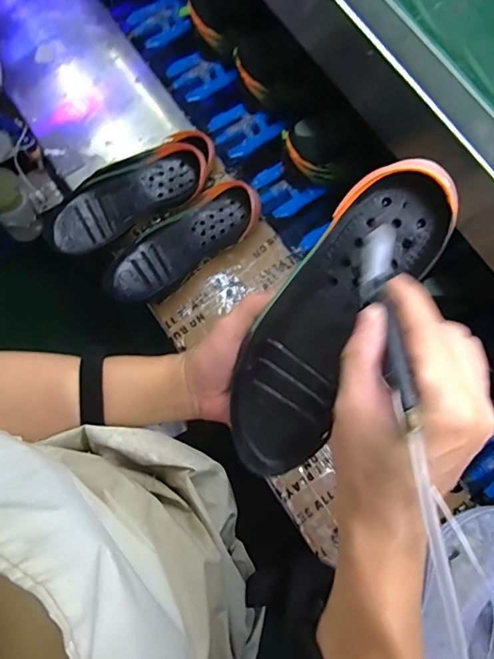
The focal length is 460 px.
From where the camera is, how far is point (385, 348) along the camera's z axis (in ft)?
0.848

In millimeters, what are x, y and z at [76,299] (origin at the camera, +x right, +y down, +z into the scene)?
(-542, -97, 1482)

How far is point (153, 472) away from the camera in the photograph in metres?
0.416

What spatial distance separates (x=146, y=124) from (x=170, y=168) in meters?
0.158

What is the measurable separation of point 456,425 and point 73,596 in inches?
7.39

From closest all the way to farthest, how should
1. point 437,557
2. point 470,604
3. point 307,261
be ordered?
point 437,557
point 307,261
point 470,604

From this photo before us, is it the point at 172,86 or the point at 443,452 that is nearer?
the point at 443,452

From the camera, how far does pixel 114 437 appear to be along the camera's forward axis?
0.395m

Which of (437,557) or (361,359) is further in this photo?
(361,359)

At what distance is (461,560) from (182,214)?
65.1 centimetres

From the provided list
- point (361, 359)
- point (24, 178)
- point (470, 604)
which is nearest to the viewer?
point (361, 359)

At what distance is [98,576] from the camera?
8.67 inches

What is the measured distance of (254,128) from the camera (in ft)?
2.826

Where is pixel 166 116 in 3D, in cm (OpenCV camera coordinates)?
(-14.5, -38.1, 83.2)

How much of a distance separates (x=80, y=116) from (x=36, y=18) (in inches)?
8.76

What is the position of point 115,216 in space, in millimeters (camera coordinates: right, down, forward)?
(-204, -176, 722)

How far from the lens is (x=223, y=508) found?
0.404 meters

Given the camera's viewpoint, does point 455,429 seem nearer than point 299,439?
Yes

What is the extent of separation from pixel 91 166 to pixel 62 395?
53.0 centimetres

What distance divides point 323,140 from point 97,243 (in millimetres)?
386

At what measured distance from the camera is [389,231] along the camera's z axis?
308 mm

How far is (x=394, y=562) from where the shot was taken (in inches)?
9.79

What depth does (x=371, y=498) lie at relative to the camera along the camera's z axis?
0.248 metres
